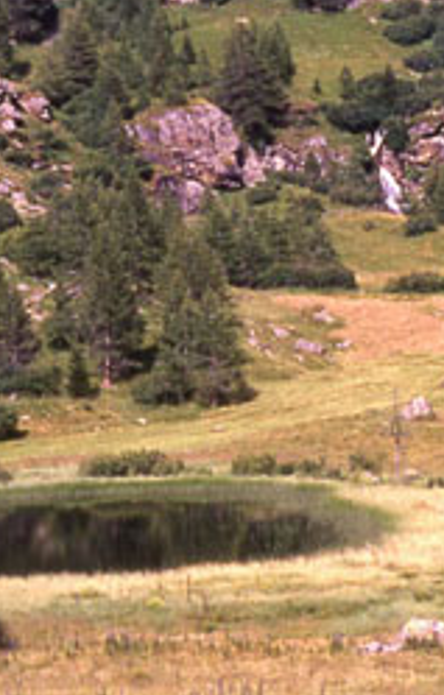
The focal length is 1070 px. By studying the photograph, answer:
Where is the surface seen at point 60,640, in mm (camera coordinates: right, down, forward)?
(-4524, 8211, 29514)

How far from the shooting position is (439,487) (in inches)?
2473

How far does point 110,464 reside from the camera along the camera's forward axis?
67.5 m

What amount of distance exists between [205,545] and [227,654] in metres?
19.8

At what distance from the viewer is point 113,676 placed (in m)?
24.1

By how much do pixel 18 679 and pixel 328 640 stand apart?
8674mm

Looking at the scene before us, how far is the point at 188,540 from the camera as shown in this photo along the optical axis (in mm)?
48085

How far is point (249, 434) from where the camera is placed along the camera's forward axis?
253 ft

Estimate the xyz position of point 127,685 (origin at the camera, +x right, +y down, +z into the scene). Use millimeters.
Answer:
(-2056, 7299, 22595)

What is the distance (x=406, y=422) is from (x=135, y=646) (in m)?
51.2

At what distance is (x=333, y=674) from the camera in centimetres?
2348

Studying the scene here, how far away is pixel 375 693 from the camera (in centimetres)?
2056

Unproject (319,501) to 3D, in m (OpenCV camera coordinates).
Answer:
(5.34, 8.41, 57.53)

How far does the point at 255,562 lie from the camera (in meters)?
42.0

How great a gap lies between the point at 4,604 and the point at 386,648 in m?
13.5

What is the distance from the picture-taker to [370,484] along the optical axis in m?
63.2

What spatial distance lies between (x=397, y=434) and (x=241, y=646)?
154 feet
